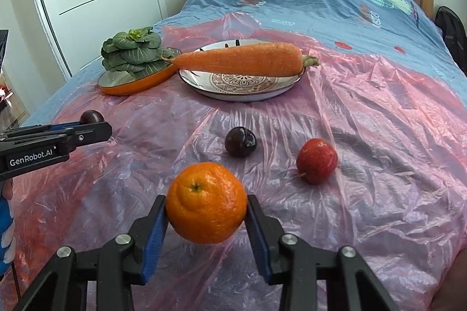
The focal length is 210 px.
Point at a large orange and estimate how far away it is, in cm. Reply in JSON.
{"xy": [207, 200], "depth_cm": 9.4}
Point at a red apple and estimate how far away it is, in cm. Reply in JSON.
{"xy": [317, 159], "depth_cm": 14.0}
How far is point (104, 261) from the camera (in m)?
0.061
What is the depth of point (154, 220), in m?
0.092
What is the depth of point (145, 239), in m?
0.078
